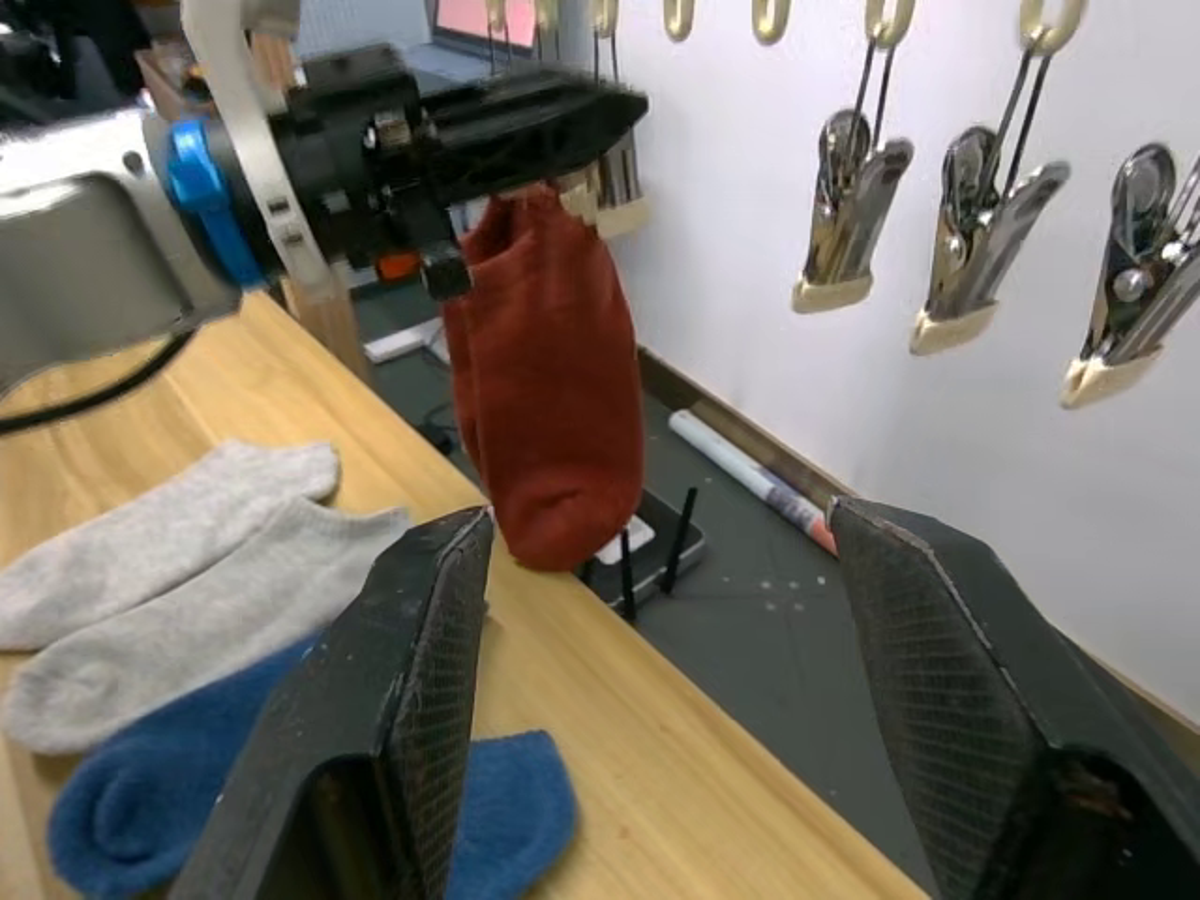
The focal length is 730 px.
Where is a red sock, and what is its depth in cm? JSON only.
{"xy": [552, 355], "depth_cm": 33.6}
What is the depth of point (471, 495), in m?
0.426
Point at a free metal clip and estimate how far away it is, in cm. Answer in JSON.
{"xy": [859, 173], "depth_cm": 21.0}
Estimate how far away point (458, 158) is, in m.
0.221
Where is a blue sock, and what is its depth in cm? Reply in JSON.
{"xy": [132, 810], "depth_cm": 26.8}
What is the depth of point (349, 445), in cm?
46.4
